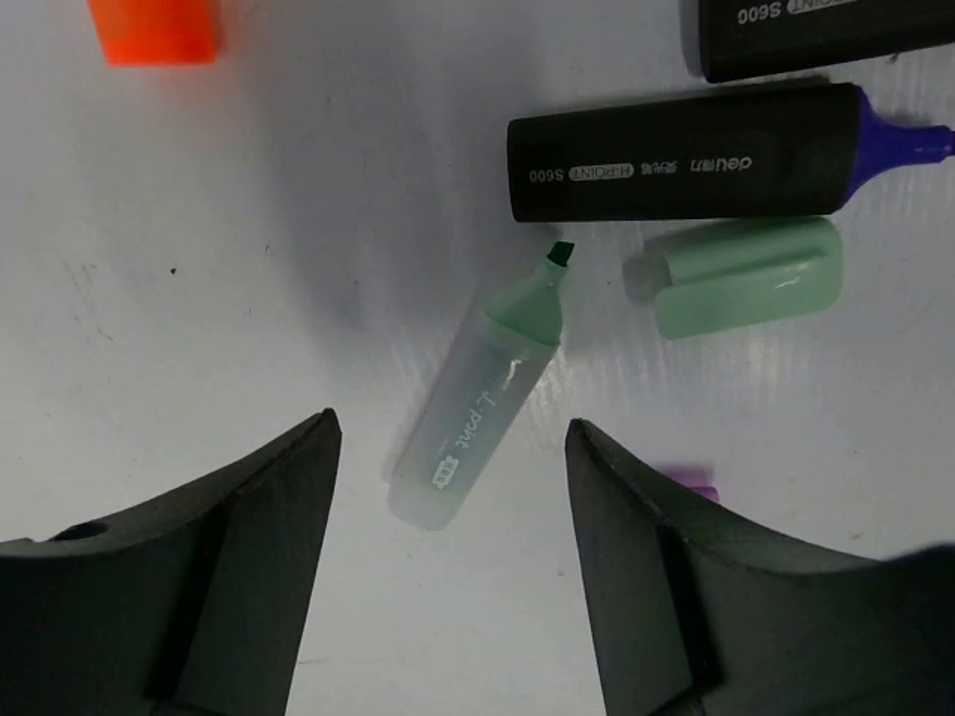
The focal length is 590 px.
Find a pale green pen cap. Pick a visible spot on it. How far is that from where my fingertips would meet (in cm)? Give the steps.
Where the fingertips would meet: pixel (452, 431), depth ≈ 14.9 cm
Pale green pen cap: pixel (731, 275), depth ≈ 13.7 cm
Forward = object depth − fingertip depth = 13.7 − 14.9 = -1.2 cm
Right of the fingertips ≈ 6.7 cm
Down from the fingertips ≈ -3.8 cm
Straight-line distance = √(forward² + right² + down²) = √((-1.2)² + 6.7² + (-3.8)²) = 7.8 cm
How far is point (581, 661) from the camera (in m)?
0.235
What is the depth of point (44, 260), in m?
0.171
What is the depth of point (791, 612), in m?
0.048
